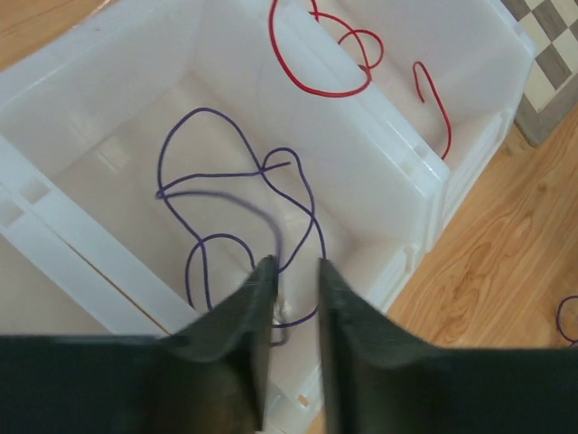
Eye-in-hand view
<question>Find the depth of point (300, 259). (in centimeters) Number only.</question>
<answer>23.0</answer>
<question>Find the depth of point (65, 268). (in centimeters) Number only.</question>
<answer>12.2</answer>
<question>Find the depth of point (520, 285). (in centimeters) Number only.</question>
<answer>28.9</answer>
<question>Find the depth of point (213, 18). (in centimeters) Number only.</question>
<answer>17.3</answer>
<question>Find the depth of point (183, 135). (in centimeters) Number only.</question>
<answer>22.0</answer>
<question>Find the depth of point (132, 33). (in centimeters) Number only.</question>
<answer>14.6</answer>
